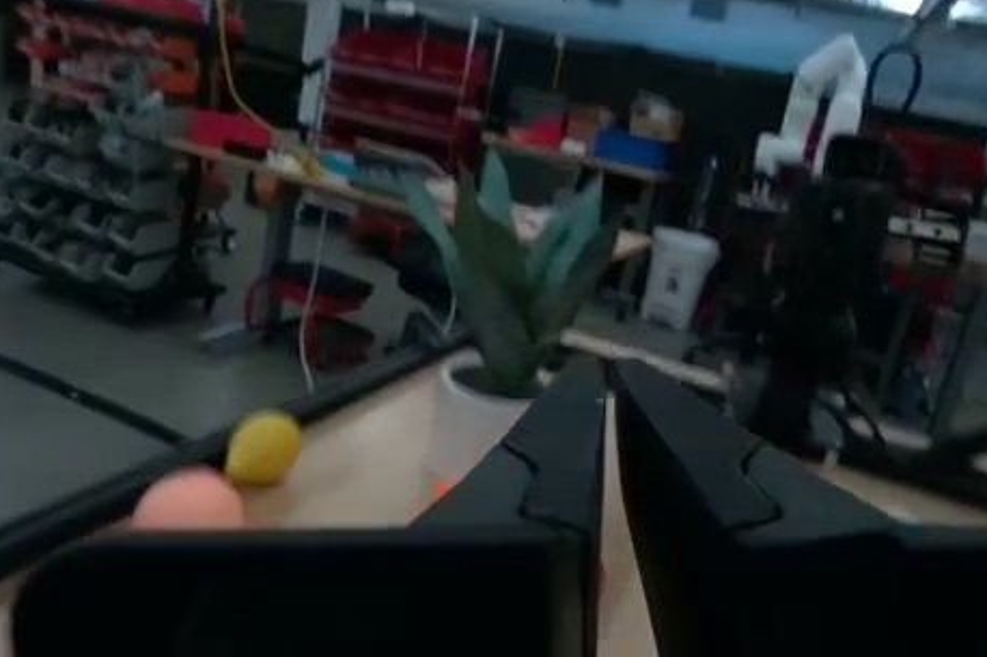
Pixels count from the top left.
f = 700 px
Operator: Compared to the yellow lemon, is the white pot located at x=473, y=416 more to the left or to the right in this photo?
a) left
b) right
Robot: b
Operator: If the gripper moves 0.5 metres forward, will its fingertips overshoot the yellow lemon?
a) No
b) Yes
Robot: b
